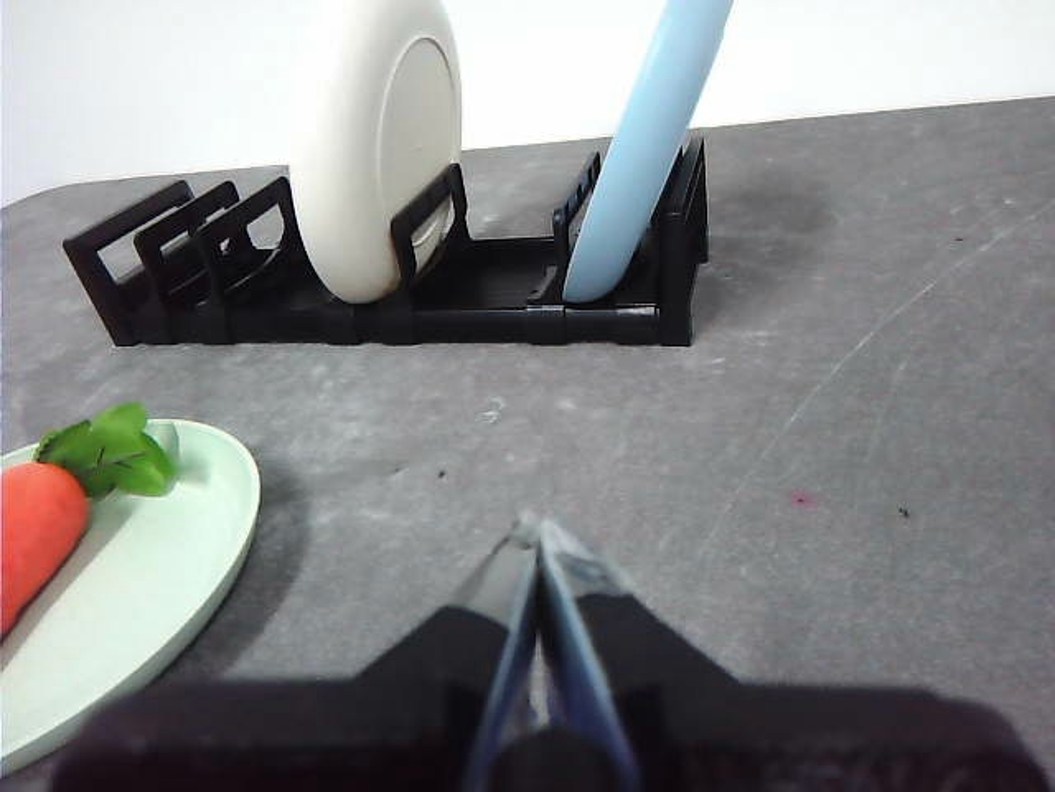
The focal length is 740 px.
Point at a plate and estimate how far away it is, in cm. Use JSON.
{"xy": [686, 40], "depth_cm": 29.8}
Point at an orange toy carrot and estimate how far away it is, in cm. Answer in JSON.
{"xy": [101, 454], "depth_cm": 35.1}
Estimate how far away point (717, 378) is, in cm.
37.4
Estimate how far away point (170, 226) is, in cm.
49.6
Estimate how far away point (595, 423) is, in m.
0.36
